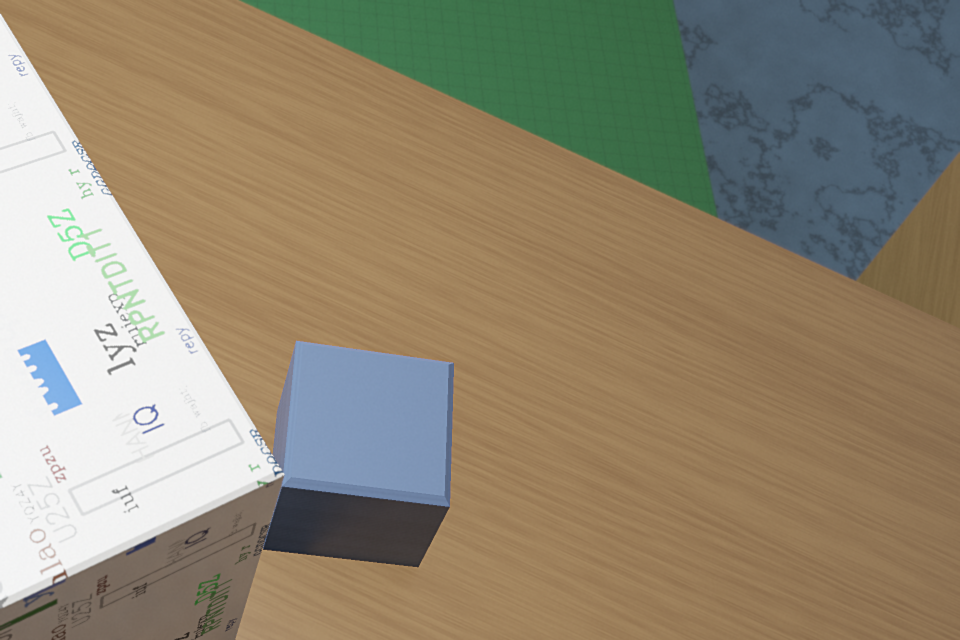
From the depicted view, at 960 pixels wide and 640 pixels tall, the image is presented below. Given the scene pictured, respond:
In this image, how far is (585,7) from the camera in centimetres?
129.0

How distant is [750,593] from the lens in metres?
0.31

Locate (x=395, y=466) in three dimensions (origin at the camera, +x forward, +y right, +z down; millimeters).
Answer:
(272, -15, 26)

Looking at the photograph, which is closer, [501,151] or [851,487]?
[851,487]

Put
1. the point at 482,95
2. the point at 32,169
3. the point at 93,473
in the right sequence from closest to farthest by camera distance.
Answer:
1. the point at 93,473
2. the point at 32,169
3. the point at 482,95

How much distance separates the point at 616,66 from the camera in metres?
1.26

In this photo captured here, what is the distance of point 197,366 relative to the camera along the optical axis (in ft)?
0.72

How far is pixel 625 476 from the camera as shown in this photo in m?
0.32

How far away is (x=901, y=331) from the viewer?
357 millimetres

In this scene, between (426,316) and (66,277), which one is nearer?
(66,277)

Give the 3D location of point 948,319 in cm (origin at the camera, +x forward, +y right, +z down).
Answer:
(52.3, 16.2, 0.0)

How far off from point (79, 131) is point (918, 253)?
36.3 cm

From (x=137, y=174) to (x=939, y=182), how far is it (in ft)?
1.21

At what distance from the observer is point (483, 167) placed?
13.90 inches

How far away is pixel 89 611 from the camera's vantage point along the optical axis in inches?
8.43

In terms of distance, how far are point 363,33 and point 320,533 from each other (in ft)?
3.19

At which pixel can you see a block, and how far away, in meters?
(362, 455), 0.271 meters

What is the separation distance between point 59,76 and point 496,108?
880 mm
